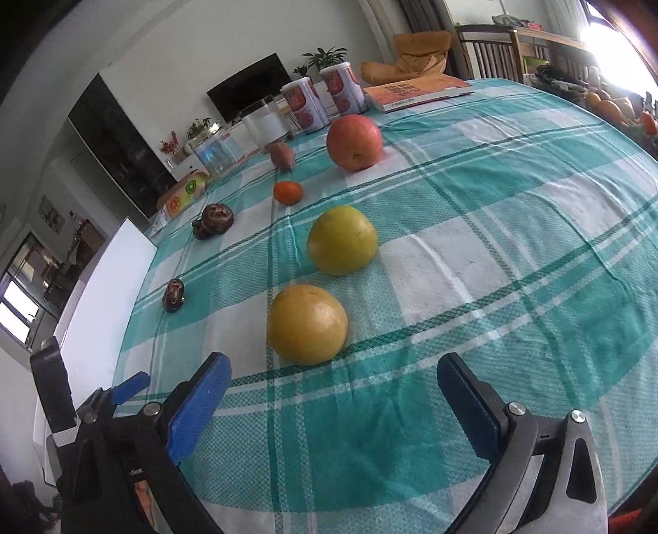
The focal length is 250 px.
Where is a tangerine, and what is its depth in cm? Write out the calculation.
Position in the image: (288, 192)
Opposite edges: (288, 180), (288, 206)
Size in pixels = 206 - 180 = 26 px
True size ≈ 3.0 cm
Distance = focal length × true size / size in pixels = 250 × 3.0 / 26 = 28.8 cm
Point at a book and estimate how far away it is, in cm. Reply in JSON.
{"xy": [415, 90], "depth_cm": 36.9}
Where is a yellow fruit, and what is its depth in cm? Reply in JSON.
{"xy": [306, 325], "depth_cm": 13.3}
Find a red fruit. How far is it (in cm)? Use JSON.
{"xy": [355, 142], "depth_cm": 24.3}
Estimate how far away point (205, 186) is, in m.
0.49
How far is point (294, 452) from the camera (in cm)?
12.5
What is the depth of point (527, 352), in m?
0.11
